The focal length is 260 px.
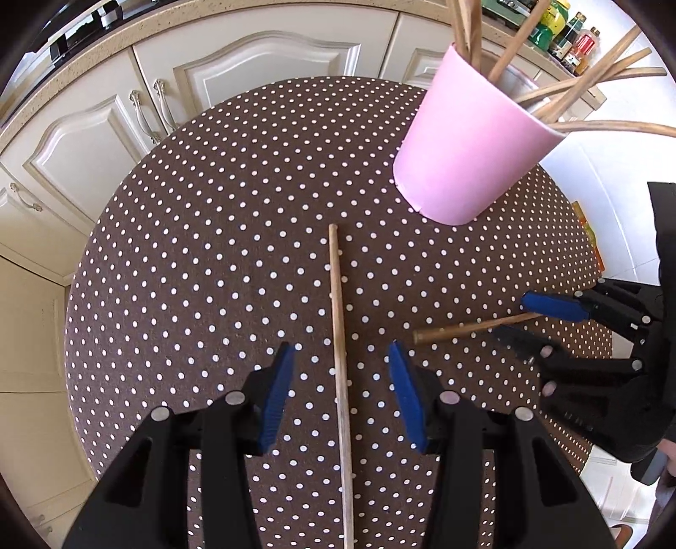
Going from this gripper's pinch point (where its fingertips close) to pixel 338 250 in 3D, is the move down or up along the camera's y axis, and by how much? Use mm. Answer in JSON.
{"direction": "up", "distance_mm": 55}

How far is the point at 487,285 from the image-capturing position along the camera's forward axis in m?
0.169

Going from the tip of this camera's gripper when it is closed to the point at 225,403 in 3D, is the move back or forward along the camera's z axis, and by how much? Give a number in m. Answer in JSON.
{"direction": "back", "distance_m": 0.060}

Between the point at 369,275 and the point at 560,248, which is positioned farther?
the point at 560,248

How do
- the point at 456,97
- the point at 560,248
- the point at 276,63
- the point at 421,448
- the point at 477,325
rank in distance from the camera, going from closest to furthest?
the point at 421,448, the point at 456,97, the point at 477,325, the point at 560,248, the point at 276,63

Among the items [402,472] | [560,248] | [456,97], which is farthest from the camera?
[560,248]

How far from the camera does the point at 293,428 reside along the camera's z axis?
0.127m

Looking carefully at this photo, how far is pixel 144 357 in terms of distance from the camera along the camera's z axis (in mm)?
122

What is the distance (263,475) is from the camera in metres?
0.116

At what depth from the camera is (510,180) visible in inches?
4.76

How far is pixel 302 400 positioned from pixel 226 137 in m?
0.197

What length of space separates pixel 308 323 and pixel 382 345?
44mm

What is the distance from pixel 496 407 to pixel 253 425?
16.7 cm

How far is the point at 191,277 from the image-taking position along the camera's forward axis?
14.0 centimetres

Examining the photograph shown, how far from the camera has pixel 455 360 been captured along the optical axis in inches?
5.96

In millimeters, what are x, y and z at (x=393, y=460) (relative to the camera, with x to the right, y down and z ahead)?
(33, 108, 130)

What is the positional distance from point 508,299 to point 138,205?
29.0 cm

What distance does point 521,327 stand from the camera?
0.545 ft

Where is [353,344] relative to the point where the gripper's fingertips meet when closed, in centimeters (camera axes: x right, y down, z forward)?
(0.8, 0.1, 1.5)

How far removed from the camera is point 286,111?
0.184 meters

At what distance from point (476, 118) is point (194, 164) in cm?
18.7

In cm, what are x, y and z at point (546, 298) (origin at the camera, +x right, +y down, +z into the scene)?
(14.7, 1.2, 14.2)

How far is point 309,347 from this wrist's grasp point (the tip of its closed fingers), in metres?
0.020

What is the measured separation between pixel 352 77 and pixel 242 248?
0.217 m

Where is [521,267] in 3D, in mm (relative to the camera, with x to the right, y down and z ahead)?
(152, -13, 180)

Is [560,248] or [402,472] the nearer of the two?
[402,472]
